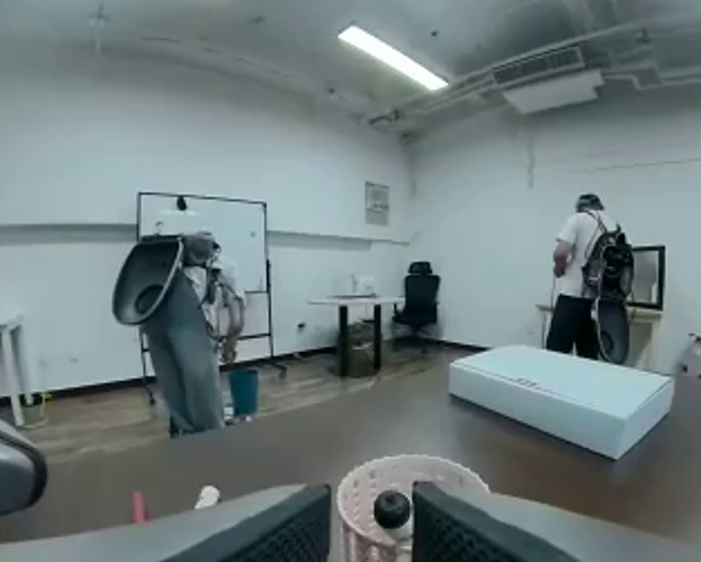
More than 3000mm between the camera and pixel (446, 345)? Yes
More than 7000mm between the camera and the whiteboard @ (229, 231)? No
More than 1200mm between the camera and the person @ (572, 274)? Yes
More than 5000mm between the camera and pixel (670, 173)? No
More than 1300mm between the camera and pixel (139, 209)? Yes
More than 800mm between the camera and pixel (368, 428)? No
